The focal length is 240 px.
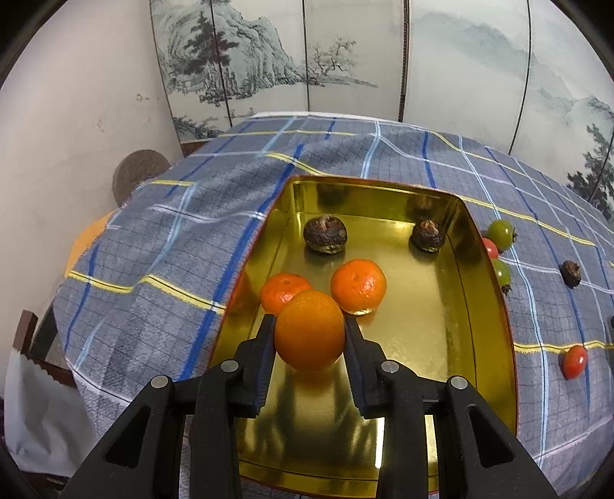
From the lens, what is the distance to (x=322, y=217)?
205mm

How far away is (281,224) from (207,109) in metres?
1.406

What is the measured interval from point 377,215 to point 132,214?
34.7cm

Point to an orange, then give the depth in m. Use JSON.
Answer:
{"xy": [309, 330], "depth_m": 0.097}

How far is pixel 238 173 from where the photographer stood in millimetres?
265

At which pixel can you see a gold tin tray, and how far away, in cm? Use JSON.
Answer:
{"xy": [422, 315], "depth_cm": 17.1}

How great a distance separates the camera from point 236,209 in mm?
262

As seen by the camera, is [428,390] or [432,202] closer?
[428,390]

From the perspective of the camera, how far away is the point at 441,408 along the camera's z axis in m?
0.060

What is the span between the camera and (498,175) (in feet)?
1.085

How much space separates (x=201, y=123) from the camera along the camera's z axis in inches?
48.20

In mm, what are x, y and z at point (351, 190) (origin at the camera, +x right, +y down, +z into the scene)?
(43, -67, 220)

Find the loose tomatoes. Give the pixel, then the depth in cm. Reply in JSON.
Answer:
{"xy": [501, 234], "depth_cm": 19.2}

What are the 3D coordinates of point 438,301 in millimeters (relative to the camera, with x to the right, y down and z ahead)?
(111, 35, 178)

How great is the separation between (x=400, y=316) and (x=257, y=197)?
209 millimetres

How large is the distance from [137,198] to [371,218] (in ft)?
1.193

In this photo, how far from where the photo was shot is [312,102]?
37.66 inches

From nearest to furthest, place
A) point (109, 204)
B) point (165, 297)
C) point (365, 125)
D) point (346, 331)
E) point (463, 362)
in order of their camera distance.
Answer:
point (346, 331) → point (463, 362) → point (165, 297) → point (365, 125) → point (109, 204)

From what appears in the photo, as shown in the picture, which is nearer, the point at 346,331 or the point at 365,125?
the point at 346,331

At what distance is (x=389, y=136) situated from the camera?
340mm
